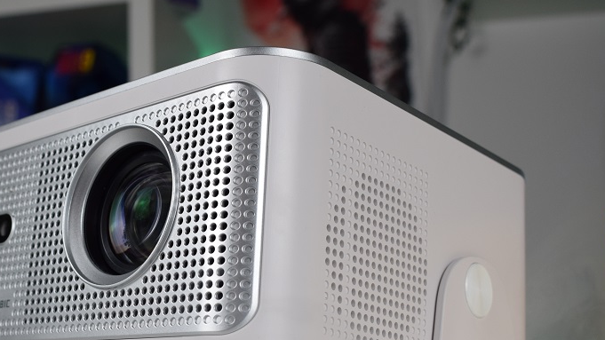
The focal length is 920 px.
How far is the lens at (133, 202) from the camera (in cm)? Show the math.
Opposite edges: (151, 146), (103, 271)
Physical span ≈ 6.5 cm
Span in pixels = √((151 − 103)² + (271 − 146)²) = 134 px
Distance = focal length × physical span / span in pixels = 920 × 6.5 / 134 = 44.6 cm
